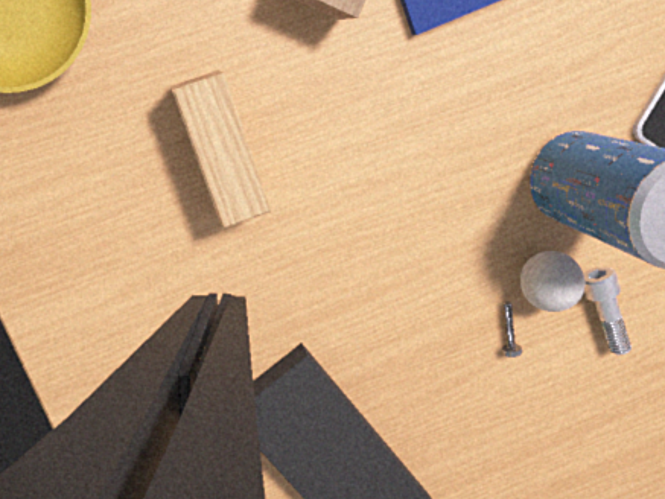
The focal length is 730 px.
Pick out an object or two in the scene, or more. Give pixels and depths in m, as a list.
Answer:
- ball [553,280]: 0.503 m
- can [635,197]: 0.408 m
- block [221,148]: 0.423 m
- bolt [510,344]: 0.545 m
- box [337,458]: 0.522 m

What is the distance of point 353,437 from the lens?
521 millimetres

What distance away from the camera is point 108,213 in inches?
18.23

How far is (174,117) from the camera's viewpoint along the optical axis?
0.46 m

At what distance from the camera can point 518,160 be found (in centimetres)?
51.6

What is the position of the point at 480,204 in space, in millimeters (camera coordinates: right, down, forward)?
(104, -32, 519)

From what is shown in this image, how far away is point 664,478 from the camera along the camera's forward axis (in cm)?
62.2

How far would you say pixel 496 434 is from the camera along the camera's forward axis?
575mm

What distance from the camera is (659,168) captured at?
40.6 cm

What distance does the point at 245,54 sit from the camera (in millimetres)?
454
